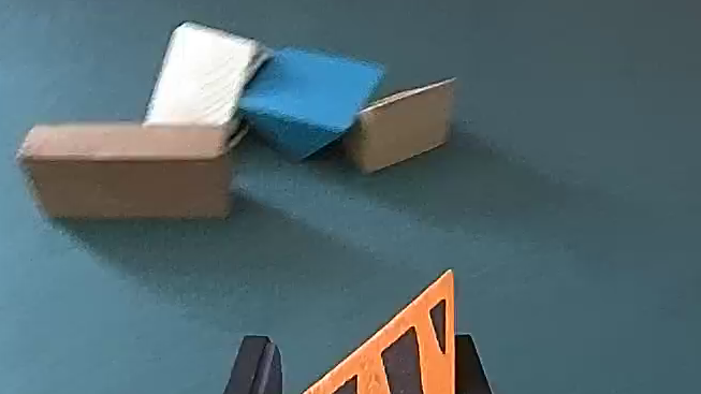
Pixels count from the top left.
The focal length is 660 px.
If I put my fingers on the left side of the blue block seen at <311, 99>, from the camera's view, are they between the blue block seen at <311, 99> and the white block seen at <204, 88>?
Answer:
yes
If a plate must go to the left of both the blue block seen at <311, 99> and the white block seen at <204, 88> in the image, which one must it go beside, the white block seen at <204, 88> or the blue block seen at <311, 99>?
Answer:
the white block
